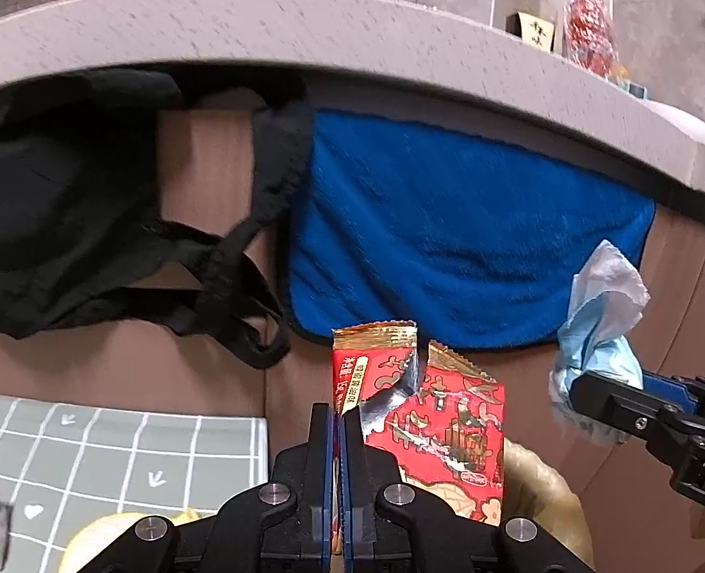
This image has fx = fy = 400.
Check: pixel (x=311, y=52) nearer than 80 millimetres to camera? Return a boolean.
False
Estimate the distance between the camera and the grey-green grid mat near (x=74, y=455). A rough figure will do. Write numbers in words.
Two hundred thirty-six millimetres.
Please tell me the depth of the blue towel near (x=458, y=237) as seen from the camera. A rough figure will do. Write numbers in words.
Two hundred seventy-nine millimetres.
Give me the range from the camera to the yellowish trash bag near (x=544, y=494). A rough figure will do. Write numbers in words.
Two hundred eighty millimetres.
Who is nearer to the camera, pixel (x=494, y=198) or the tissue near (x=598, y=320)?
The tissue near (x=598, y=320).
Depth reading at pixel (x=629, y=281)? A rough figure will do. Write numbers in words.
One hundred thirty-one millimetres.
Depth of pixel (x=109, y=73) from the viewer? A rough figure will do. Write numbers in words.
One hundred sixty-two millimetres.
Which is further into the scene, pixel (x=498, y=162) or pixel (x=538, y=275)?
Pixel (x=538, y=275).
